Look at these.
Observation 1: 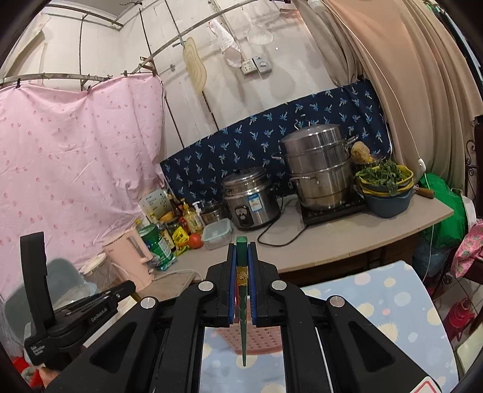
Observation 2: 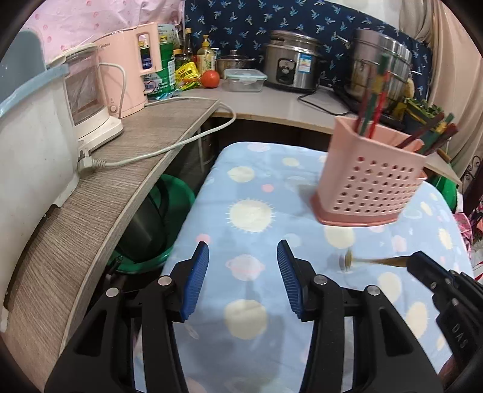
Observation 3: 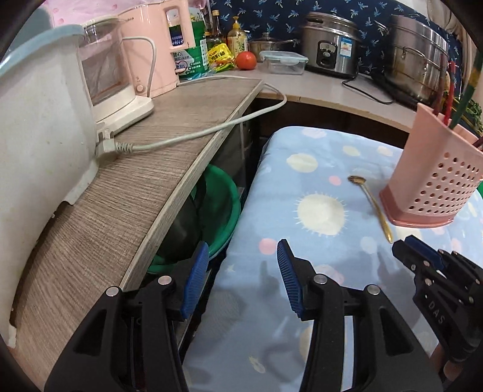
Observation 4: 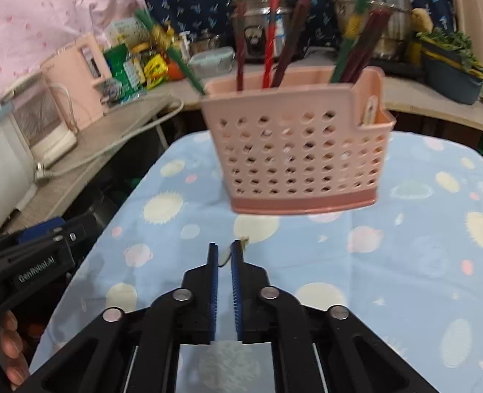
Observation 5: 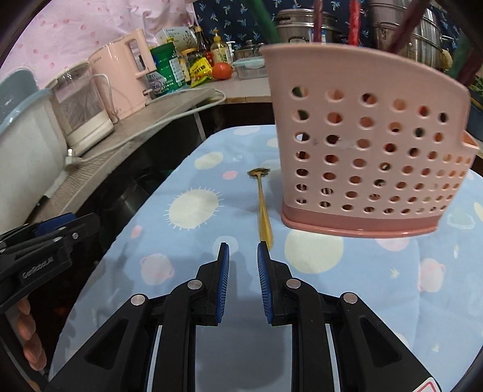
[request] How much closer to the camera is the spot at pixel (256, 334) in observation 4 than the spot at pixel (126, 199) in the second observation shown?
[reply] 0.128 m.
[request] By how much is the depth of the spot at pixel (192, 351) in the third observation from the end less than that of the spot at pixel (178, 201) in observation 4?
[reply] 0.192 m.
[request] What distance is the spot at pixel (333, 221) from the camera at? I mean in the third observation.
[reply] 0.196 m.
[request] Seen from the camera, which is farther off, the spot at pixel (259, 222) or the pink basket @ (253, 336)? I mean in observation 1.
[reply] The spot at pixel (259, 222).
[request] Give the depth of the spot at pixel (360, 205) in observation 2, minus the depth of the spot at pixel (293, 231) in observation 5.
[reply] 0.066 m.
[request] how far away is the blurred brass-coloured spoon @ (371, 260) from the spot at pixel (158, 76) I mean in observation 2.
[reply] 0.704 m.
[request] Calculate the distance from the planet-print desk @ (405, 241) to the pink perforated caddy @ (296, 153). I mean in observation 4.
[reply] 0.155 m.
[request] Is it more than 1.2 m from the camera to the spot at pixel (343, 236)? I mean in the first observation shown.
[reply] No.
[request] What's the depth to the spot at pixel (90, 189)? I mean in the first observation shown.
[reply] 0.667 m.
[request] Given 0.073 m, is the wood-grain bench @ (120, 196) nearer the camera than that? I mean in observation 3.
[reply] No.
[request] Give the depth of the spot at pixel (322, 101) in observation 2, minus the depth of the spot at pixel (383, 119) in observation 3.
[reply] 0.283 m.
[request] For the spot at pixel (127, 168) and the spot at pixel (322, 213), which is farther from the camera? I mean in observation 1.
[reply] The spot at pixel (127, 168).
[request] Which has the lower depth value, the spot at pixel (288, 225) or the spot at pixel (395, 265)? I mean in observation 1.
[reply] The spot at pixel (395, 265).
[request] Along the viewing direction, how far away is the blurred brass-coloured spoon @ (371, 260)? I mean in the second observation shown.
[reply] 0.210 m.
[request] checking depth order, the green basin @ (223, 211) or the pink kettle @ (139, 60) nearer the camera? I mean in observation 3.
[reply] The pink kettle.
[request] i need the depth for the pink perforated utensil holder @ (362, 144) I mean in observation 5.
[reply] 0.091 m.
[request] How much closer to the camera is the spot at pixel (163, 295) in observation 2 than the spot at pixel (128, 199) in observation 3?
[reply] 0.082 m.
